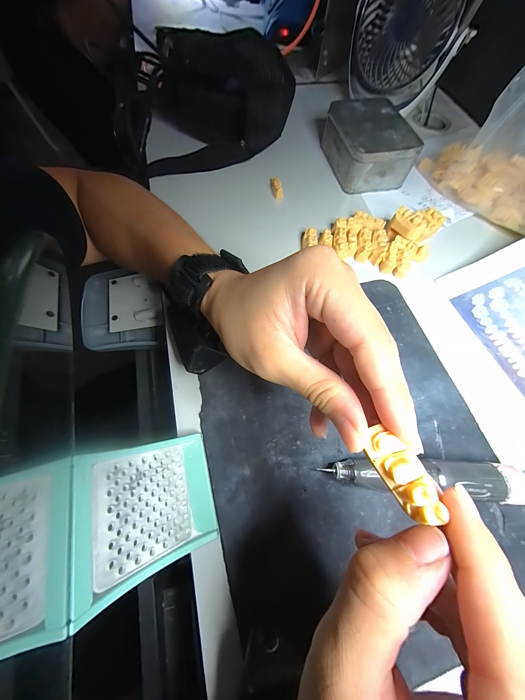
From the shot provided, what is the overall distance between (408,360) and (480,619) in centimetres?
20.3

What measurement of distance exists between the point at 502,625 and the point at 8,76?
4.719ft

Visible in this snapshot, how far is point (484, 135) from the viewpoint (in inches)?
10.54

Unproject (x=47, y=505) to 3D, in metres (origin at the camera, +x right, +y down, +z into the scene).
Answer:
(-0.116, 0.084, 0.126)

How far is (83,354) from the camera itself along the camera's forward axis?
17.19 inches

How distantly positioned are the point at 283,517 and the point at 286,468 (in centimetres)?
3.4

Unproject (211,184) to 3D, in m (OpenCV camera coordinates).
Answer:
(-0.077, -0.252, 0.357)

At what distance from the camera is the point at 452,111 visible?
0.416m

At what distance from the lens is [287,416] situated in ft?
0.687

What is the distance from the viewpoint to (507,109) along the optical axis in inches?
9.58

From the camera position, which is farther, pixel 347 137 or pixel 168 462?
pixel 347 137

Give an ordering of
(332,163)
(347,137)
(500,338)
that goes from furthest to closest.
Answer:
(332,163) > (347,137) > (500,338)

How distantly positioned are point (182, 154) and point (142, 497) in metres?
0.414

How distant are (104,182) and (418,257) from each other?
0.354 metres

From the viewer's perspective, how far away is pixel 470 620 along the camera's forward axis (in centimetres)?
6.5

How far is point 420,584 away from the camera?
73 millimetres

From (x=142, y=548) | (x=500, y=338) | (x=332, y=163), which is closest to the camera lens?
(x=142, y=548)

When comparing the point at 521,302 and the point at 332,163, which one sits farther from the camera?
the point at 332,163

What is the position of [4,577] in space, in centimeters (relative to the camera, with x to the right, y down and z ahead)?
(-12.4, 11.0, 11.2)

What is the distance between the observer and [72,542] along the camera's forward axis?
116mm

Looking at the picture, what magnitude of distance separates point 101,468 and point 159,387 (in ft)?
0.684

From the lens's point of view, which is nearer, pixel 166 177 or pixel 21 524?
pixel 21 524

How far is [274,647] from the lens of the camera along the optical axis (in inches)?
5.13
